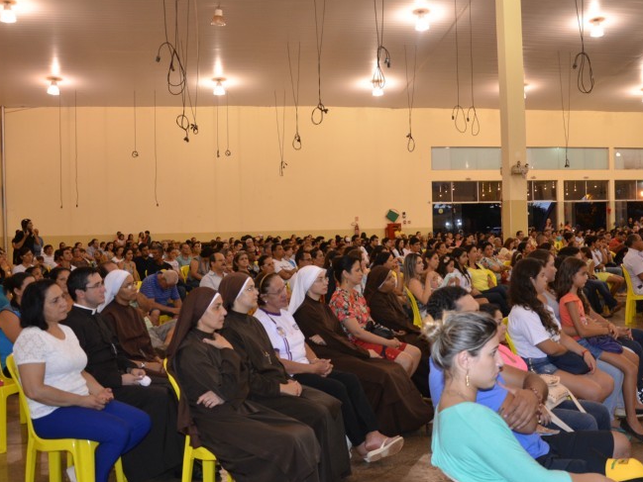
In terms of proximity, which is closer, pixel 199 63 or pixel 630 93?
pixel 199 63

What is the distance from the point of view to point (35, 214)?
19118mm

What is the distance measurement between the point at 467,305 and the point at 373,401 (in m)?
1.13

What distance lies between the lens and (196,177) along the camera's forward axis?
64.6 feet

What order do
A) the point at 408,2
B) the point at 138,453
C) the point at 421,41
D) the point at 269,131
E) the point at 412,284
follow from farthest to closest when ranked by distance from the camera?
the point at 269,131
the point at 421,41
the point at 408,2
the point at 412,284
the point at 138,453

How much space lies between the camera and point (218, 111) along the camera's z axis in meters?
19.7

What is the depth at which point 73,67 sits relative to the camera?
15.5 meters

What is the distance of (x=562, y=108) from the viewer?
20926 mm

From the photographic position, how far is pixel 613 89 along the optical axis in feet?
60.5

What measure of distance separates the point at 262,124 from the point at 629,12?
403 inches

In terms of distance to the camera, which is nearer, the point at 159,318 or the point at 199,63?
the point at 159,318

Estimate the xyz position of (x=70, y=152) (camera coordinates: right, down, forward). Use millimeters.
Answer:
(-6225, -2207, 19308)

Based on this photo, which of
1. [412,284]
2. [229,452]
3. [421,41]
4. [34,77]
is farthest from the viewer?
[34,77]

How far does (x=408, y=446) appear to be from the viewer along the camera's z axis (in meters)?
4.23

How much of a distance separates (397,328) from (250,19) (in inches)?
323

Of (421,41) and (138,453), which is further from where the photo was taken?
(421,41)

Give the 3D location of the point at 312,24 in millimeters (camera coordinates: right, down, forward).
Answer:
(-146, -3607, 12538)

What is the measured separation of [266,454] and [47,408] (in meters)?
1.06

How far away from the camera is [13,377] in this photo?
4299 mm

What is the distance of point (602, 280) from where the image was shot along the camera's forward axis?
943 centimetres

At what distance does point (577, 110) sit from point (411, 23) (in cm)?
1042

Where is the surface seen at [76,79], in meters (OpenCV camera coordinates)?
(-5.22, -3.46, 16.52)

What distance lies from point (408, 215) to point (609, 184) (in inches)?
242
